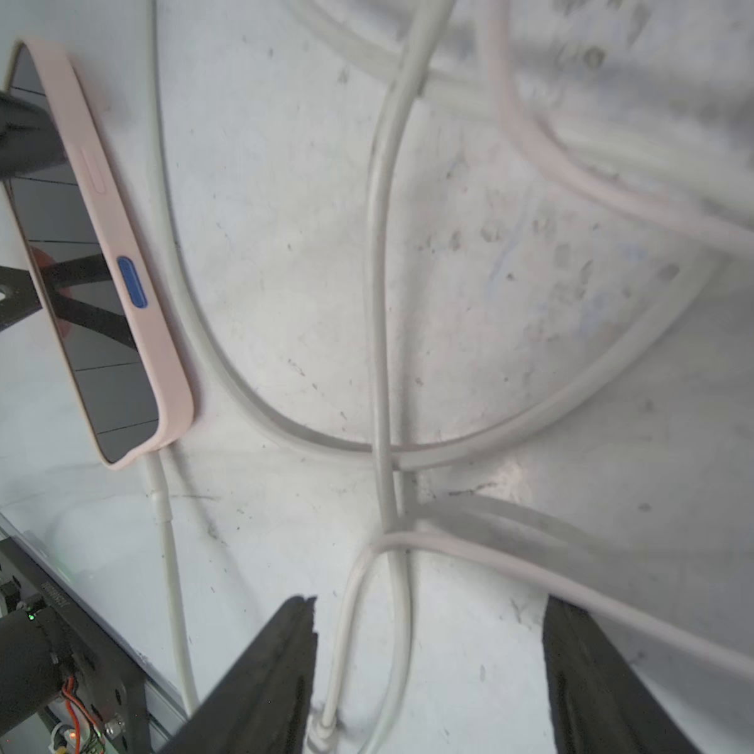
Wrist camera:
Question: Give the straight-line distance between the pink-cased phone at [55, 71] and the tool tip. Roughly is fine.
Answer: 22 cm

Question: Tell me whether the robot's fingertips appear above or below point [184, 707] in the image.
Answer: above

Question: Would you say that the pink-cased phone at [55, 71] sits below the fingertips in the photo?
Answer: no

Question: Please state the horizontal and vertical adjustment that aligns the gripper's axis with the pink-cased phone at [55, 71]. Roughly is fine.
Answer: left: 14 cm; up: 11 cm

